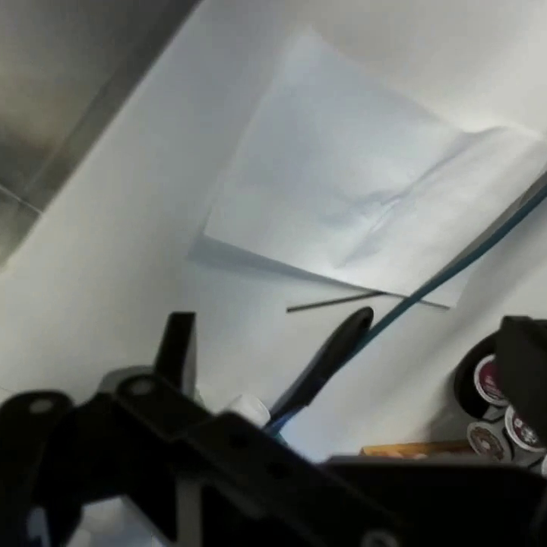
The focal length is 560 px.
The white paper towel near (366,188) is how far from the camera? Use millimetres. The white paper towel near (366,188) sits about 473 millimetres away.
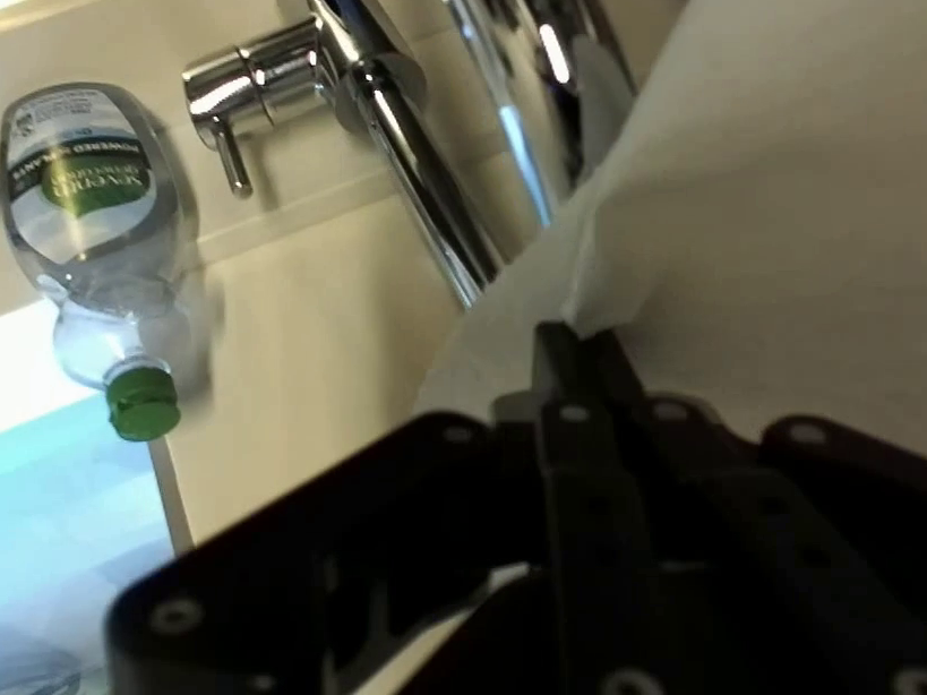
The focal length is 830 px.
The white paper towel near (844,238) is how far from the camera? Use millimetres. The white paper towel near (844,238) sits about 167 millimetres away.
